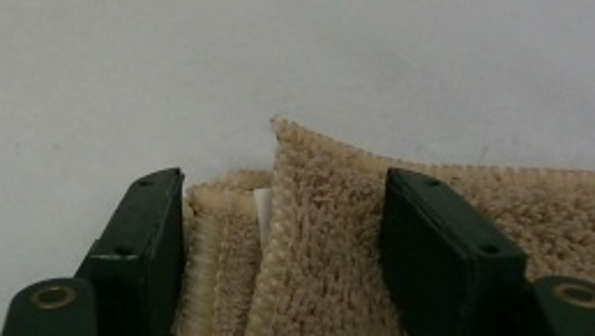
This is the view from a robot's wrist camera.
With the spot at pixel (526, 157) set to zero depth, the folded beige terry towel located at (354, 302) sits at -1.7 inches.
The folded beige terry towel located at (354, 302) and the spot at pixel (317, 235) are 0.5 inches apart.
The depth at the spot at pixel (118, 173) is 4.5 inches.
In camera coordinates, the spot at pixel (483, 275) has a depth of 2.7 inches.
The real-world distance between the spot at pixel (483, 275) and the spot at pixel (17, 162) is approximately 4.0 inches.
